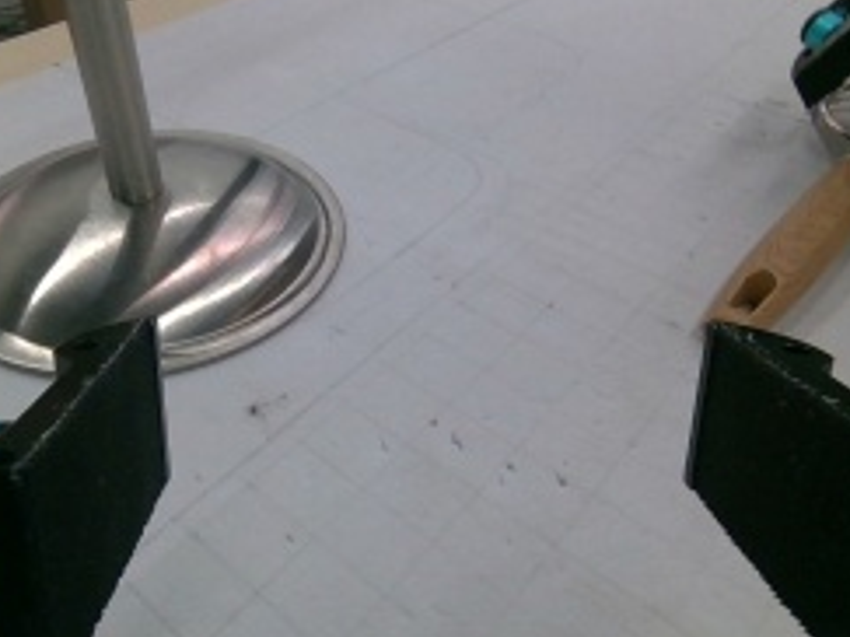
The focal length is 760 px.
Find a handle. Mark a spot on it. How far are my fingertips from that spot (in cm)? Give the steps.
Where the fingertips would meet: at (418, 379), depth ≈ 11.4 cm
Handle: at (809, 236), depth ≈ 26.4 cm
Forward = object depth - fingertip depth = 26.4 - 11.4 = 15.0 cm
Right of the fingertips ≈ 15.0 cm
Down from the fingertips ≈ -4.0 cm
Total distance = √(forward² + right² + down²) = √(15.0² + 15.0² + (-4.0)²) = 21.6 cm
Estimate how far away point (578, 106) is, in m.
0.368
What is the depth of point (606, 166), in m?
0.330
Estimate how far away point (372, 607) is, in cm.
18.1
